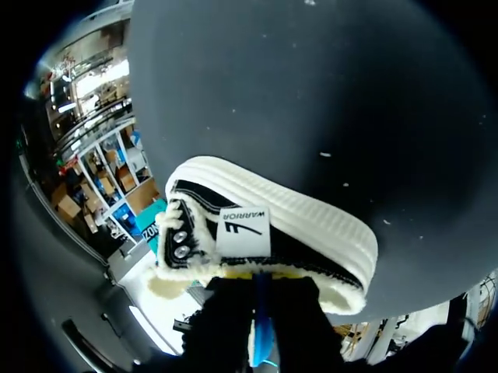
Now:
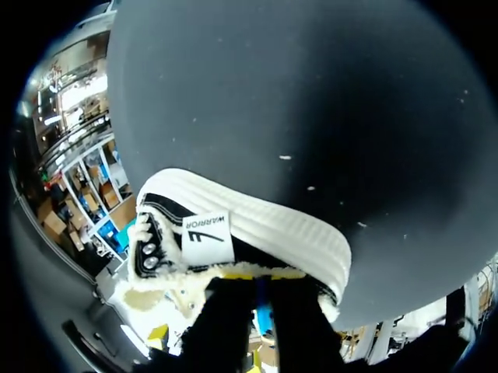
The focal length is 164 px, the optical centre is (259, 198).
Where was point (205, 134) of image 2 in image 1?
[240, 123]
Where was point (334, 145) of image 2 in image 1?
[368, 145]
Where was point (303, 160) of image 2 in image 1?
[338, 156]
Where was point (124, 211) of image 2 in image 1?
[140, 195]
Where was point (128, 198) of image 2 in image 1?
[145, 182]
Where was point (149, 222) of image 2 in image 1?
[180, 209]
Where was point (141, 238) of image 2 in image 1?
[171, 226]
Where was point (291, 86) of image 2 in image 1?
[331, 85]
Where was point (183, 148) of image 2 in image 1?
[216, 136]
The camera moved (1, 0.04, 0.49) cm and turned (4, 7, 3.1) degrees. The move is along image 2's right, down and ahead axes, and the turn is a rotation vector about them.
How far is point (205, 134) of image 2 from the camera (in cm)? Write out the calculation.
Match in image 1: (240, 123)
Lens distortion: too large to triangulate
Depth ≈ 11.4 cm
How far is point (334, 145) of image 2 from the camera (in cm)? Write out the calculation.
Match in image 1: (368, 145)
Lens distortion: too large to triangulate
Depth ≈ 7.2 cm
